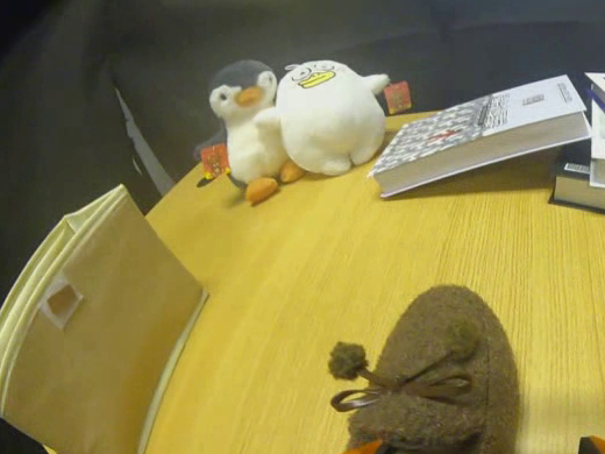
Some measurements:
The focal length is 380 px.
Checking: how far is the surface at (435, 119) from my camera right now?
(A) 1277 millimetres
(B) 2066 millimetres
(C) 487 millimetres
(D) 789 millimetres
(C) 487 millimetres
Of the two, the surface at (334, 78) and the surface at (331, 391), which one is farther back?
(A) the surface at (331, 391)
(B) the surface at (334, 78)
(B) the surface at (334, 78)
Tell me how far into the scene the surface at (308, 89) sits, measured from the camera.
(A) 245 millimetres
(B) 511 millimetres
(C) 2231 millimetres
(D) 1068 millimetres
(B) 511 millimetres
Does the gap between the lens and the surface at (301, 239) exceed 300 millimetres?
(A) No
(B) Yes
(B) Yes
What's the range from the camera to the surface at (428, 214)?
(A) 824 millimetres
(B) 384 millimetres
(B) 384 millimetres
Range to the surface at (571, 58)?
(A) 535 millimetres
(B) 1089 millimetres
(A) 535 millimetres
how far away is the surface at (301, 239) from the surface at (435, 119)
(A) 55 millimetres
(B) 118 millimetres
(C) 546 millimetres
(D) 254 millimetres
(D) 254 millimetres
